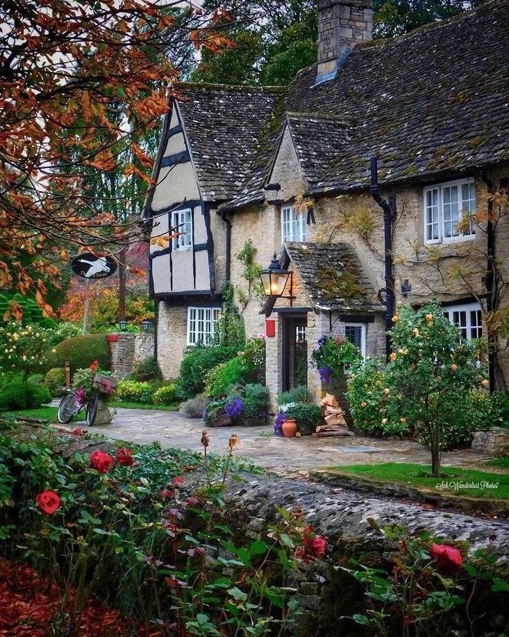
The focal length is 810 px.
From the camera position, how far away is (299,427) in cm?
1695

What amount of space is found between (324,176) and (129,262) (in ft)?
88.4

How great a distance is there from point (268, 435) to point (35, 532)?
36.0 ft

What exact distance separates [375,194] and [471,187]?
7.04ft

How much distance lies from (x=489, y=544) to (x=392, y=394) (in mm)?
7640

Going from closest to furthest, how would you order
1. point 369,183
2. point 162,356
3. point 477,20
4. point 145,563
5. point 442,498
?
1. point 145,563
2. point 442,498
3. point 369,183
4. point 477,20
5. point 162,356

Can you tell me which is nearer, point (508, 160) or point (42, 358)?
point (508, 160)

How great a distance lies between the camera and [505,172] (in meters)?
15.8

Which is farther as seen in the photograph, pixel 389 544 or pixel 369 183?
pixel 369 183

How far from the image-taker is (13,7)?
547 cm

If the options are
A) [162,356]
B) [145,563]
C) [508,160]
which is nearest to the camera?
[145,563]

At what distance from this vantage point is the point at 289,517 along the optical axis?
3.96 m

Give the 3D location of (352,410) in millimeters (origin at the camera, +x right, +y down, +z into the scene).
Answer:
(2002, 1888, 16611)

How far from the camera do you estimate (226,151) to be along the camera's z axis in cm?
2425

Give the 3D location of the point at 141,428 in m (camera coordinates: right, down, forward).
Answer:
(-2.49, 2.41, 17.86)

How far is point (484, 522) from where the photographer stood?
4.20m

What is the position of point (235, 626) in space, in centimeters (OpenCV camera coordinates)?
(-10, 163, 431)

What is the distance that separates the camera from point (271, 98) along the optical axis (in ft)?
87.9

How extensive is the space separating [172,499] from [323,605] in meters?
1.45

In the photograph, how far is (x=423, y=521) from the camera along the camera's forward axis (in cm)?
423

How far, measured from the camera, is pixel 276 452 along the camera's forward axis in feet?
46.9

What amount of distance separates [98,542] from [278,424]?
11.3m

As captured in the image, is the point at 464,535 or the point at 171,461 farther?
the point at 171,461
